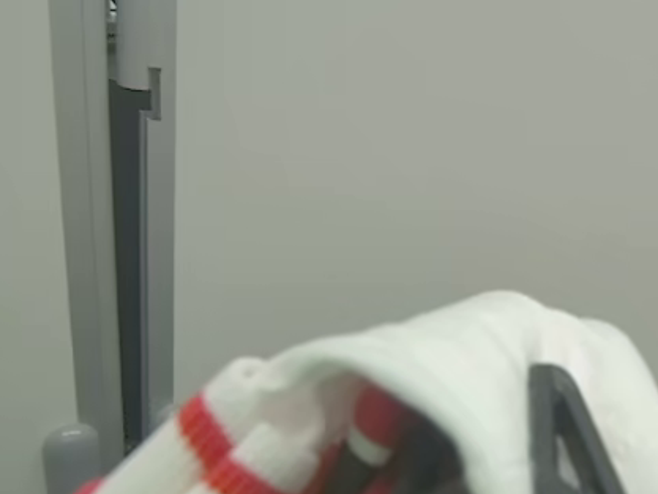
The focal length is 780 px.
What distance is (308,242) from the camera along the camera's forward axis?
25.89 inches

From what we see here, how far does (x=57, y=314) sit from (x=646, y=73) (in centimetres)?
54.6

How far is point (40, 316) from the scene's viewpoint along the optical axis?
1.949ft

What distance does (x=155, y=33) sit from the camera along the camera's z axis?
571mm

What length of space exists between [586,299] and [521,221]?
126mm

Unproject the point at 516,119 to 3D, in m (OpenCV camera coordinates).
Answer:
(0.165, -0.115, 0.686)

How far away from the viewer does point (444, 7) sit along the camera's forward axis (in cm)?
62.9

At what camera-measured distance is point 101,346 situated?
621 mm

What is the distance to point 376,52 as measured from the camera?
24.59 inches

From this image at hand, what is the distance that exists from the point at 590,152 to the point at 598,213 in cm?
6.7

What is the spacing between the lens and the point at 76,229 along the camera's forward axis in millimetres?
586

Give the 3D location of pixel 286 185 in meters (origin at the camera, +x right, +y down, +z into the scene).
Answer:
(-0.030, -0.047, 0.635)

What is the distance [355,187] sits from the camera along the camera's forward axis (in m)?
0.656

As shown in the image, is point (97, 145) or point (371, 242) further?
point (371, 242)

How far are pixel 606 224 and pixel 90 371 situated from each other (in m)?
0.490

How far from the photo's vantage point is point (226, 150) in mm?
611

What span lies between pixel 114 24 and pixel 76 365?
240 millimetres

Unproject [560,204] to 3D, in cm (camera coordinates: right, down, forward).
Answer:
(22.2, -4.4, 73.5)

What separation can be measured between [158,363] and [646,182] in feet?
1.624

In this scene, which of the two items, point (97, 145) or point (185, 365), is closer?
point (97, 145)
